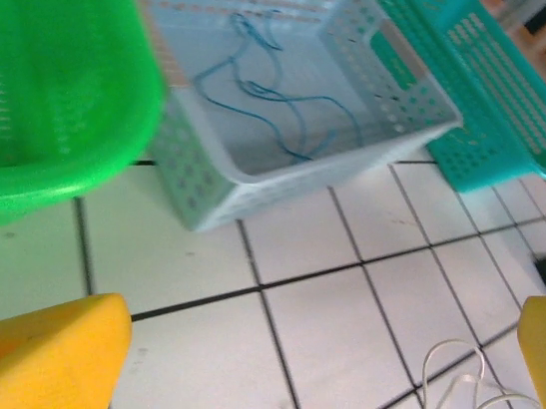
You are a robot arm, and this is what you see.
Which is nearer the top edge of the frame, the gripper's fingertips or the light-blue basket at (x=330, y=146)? the light-blue basket at (x=330, y=146)
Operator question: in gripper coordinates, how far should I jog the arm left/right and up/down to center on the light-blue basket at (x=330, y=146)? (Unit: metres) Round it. 0.01 metres right, then 0.08 metres down
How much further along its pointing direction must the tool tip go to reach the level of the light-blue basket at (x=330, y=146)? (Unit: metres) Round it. ~0.29 metres
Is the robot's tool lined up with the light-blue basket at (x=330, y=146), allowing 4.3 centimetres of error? no
